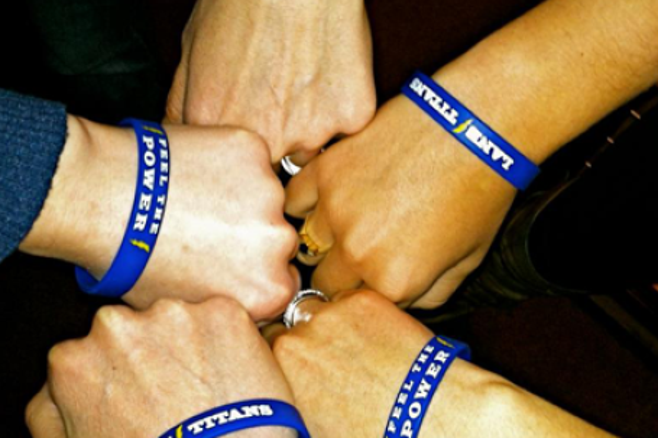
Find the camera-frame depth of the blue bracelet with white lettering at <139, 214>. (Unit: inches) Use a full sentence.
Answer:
The depth of the blue bracelet with white lettering at <139, 214> is 13.1 inches.
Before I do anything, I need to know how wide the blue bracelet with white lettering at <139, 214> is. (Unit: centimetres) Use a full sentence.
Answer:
In reality, the blue bracelet with white lettering at <139, 214> is 1.2 centimetres wide.
